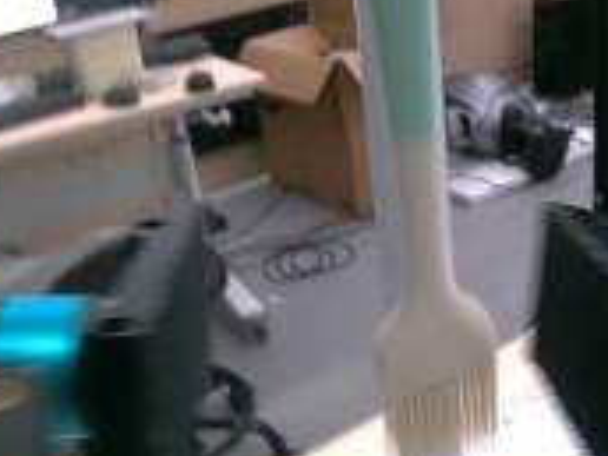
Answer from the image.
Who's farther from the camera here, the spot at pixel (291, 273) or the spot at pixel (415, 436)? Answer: The spot at pixel (291, 273).
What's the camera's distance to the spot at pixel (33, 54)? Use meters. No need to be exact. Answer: Roughly 2.1 metres.
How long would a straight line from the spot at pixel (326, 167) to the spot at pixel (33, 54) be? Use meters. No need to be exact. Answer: Looks like 0.9 metres.
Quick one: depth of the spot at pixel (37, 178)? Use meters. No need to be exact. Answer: About 1.9 metres.
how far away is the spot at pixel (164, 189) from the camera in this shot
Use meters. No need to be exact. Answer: The spot at pixel (164, 189) sits about 2.1 metres away.
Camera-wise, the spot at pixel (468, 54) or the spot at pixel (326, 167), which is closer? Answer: Looks like the spot at pixel (326, 167).
